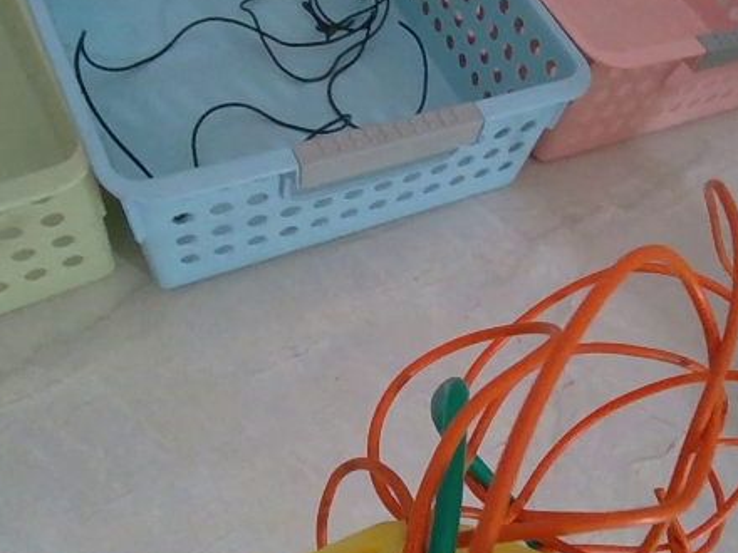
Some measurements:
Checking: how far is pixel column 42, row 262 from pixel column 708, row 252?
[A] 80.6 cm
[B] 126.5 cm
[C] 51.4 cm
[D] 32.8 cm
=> D
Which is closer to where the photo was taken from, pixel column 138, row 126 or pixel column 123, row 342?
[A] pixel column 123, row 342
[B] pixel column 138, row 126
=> A
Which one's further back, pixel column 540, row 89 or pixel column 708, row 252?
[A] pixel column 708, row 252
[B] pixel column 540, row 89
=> A
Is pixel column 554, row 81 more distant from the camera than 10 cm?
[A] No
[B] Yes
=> B
